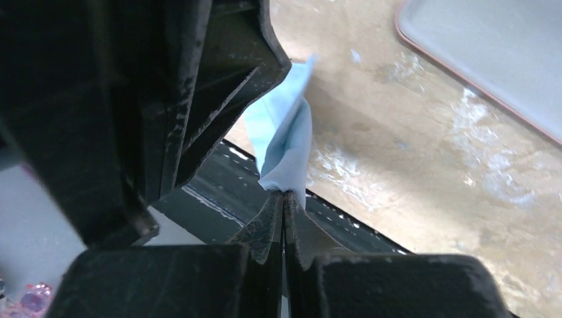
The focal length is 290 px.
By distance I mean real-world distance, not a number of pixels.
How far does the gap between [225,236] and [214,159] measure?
77 millimetres

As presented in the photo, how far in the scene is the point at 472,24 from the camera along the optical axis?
0.545 ft

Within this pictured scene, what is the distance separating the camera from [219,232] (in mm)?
282

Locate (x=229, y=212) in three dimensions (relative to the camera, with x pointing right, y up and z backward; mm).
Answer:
(-54, -47, -273)

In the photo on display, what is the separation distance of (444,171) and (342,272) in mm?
200

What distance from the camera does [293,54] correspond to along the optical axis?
0.209 metres

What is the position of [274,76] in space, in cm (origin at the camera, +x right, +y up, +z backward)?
(-0.5, 3.7, -12.2)

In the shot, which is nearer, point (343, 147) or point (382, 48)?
point (382, 48)

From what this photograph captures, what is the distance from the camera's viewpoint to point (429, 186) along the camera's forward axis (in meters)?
0.209

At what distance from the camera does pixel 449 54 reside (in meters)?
0.175

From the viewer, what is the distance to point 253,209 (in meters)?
0.264

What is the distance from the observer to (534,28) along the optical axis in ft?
0.519

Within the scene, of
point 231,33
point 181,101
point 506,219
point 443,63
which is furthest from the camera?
point 506,219

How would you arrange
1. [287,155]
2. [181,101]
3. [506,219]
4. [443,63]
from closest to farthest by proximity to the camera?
[181,101], [287,155], [443,63], [506,219]

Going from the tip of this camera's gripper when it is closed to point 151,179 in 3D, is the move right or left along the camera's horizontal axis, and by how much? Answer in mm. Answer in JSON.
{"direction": "left", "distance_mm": 34}

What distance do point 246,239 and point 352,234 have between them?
171 millimetres

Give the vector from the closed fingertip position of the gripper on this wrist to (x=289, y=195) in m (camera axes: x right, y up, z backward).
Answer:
(0.004, 0.011, 0.012)

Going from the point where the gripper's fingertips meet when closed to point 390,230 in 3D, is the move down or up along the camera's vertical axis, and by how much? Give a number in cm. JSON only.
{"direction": "down", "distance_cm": 2.8}

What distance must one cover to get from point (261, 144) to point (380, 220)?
0.114 meters

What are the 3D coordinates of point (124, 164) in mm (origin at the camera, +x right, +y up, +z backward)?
(-43, 0, -75)

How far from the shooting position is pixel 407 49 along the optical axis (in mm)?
183

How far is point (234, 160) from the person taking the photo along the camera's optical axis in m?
0.254

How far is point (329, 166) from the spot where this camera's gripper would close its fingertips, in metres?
0.092

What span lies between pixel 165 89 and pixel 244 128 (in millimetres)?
189

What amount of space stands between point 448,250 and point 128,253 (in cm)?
24.2

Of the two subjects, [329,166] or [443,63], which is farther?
[329,166]
